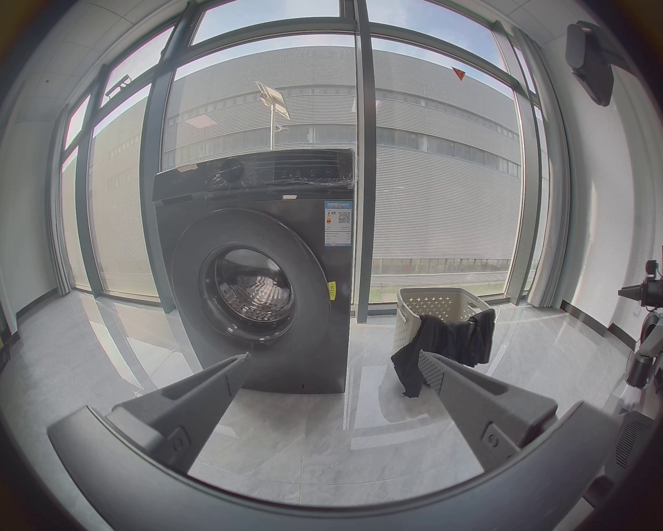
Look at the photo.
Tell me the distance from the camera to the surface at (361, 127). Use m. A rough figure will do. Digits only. 0.80
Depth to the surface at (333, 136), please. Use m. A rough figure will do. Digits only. 0.89
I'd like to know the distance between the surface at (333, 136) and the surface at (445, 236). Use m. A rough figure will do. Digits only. 0.97
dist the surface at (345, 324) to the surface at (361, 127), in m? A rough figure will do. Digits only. 0.96
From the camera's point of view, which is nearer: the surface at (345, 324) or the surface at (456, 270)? surface at (345, 324)
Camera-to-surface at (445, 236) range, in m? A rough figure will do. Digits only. 1.10
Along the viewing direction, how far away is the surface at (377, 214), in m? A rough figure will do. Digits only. 1.05
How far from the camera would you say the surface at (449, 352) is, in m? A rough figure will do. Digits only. 0.53
